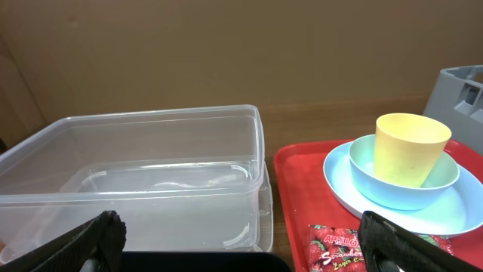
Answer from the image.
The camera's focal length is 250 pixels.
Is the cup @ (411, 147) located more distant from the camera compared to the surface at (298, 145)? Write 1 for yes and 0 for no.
0

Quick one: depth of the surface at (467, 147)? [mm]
368 mm

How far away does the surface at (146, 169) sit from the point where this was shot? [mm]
410 mm

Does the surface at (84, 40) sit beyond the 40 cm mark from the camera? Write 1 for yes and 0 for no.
1

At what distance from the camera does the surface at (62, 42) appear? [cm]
53.8 cm

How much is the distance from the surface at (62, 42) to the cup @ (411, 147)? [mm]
684 mm

